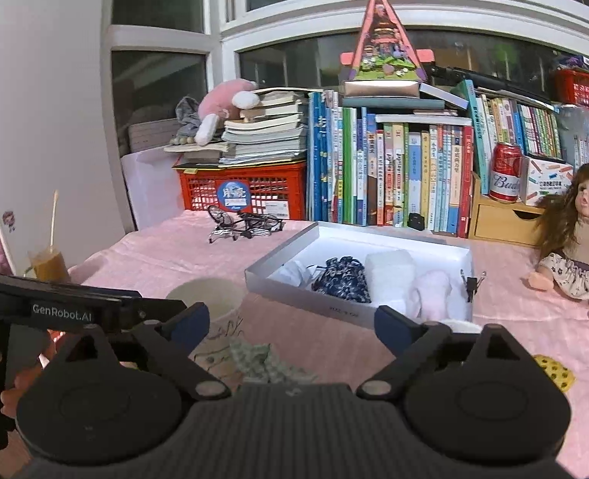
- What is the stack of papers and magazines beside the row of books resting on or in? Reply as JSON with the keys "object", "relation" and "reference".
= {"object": "stack of papers and magazines", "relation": "on", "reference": "red plastic basket"}
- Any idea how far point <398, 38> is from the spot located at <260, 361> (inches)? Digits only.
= 27
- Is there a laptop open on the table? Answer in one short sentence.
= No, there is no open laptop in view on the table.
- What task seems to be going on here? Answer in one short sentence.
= Someone seems to be using a gripper to sort or tidy small items on a table, perhaps with the white tray.
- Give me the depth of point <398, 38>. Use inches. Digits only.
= 20
